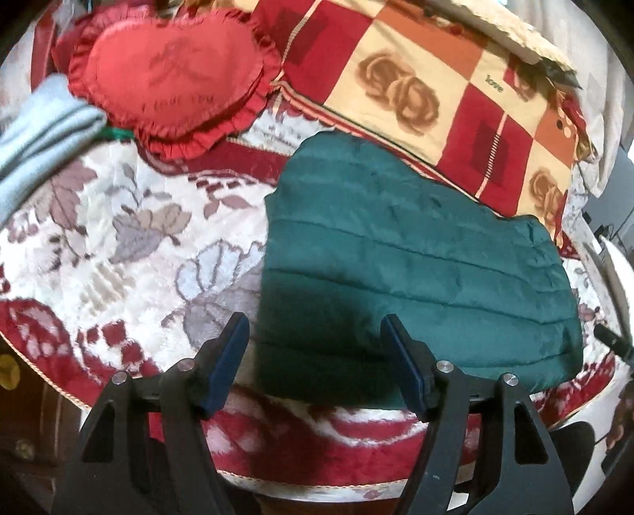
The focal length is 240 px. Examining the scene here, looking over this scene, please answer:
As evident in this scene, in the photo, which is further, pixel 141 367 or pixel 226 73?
pixel 226 73

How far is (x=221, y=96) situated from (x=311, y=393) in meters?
0.472

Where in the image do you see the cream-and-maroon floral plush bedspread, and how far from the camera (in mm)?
(118, 237), 256 mm

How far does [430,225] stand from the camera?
0.623 feet

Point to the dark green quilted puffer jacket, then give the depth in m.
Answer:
(415, 277), 0.163 m

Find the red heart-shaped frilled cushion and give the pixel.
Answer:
[170,79]

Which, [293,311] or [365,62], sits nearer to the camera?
[293,311]

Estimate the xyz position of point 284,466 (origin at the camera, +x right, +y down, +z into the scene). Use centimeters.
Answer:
(-2.4, 17.2, 14.9)

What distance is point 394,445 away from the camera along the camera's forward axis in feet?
0.558

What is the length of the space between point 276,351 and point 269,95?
0.471m

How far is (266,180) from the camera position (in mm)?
392

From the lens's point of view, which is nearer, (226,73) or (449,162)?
(226,73)

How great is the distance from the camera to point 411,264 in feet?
0.552

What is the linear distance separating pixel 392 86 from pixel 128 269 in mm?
565

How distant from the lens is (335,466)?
15.6cm

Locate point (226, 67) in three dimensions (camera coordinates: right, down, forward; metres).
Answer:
(-0.164, -0.365, 0.333)

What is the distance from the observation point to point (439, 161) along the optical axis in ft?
1.461

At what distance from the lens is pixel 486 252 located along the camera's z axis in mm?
187

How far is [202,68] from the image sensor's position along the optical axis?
30.6cm

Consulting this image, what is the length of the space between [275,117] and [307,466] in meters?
0.541
